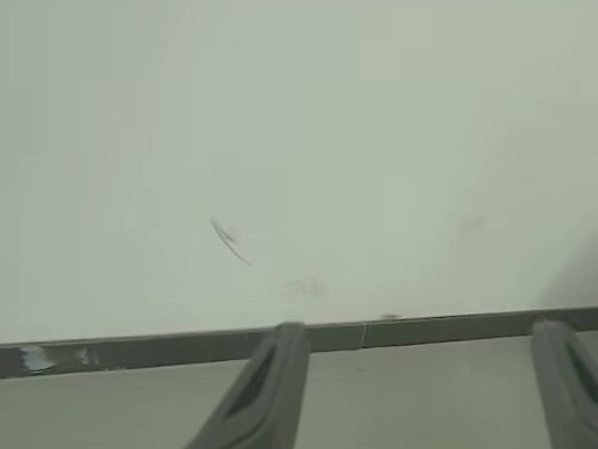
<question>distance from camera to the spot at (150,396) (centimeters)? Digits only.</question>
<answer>63.4</answer>
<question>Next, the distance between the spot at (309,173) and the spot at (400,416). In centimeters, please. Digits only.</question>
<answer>28.8</answer>
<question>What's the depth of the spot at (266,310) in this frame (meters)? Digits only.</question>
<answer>0.645</answer>
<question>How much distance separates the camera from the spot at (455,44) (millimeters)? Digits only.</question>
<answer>477</answer>
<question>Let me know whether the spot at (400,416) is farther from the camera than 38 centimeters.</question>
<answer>yes</answer>
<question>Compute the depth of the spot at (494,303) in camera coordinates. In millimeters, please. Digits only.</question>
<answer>683</answer>
